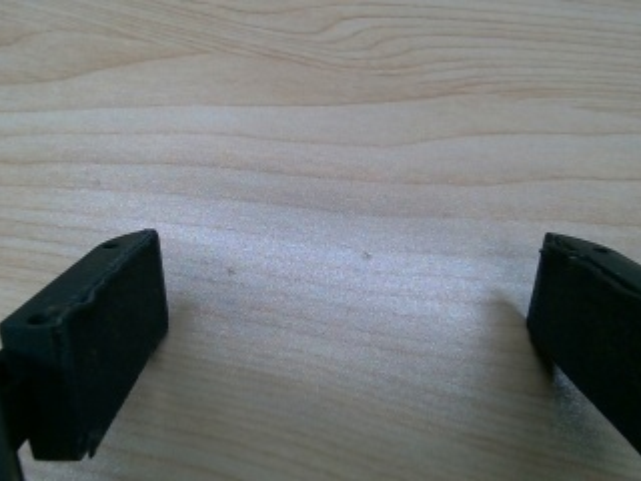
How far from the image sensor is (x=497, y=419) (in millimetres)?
90

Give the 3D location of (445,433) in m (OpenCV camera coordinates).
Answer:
(0.026, 0.040, 0.089)

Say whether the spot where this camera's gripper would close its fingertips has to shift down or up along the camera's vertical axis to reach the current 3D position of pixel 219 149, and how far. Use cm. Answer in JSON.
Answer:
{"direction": "up", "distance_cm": 3.4}

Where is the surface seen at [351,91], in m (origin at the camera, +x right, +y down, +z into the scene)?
(0.009, -0.045, 0.131)

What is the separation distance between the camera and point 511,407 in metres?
0.092

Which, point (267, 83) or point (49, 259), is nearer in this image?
point (49, 259)

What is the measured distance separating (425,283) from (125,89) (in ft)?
0.342

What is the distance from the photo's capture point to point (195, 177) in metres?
0.116

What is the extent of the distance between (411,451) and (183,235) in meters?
0.072

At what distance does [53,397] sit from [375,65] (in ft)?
0.400

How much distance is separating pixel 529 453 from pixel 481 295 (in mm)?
34

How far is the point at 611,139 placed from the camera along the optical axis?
0.125m

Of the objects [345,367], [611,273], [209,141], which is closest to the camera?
[611,273]

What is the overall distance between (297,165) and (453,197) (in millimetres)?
42

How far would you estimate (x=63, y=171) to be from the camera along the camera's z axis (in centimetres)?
11.6

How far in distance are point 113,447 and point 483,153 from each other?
11.5 centimetres

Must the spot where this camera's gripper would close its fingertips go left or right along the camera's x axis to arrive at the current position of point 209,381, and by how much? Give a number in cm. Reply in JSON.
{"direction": "left", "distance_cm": 3.0}

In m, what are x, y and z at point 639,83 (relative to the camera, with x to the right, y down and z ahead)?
(0.099, -0.049, 0.136)

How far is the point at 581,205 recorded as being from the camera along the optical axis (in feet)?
0.377

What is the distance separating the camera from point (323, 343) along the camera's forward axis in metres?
0.097

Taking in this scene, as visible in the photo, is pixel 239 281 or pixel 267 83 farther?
pixel 267 83

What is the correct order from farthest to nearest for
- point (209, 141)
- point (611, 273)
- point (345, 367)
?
point (209, 141)
point (345, 367)
point (611, 273)

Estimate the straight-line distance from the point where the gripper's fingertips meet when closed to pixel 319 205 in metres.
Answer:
0.019

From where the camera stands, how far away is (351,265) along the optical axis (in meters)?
0.105

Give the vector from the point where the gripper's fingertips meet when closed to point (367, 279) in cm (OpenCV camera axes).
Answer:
(0.5, 0.1, -0.9)

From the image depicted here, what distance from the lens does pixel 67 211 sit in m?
0.110

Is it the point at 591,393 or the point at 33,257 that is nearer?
the point at 591,393
